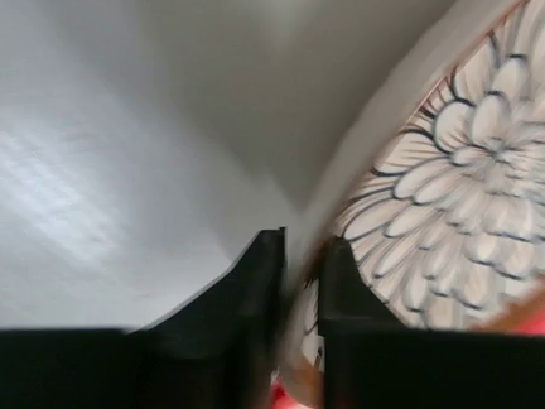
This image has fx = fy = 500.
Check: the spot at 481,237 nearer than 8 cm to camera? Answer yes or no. no
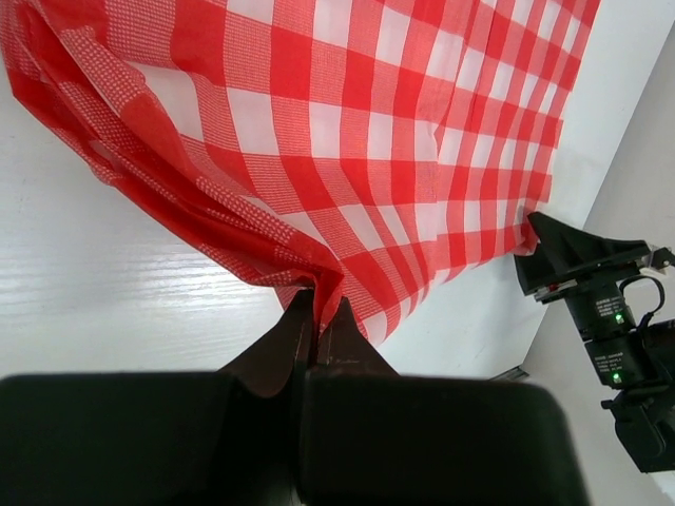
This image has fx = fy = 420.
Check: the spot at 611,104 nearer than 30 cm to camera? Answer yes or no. no
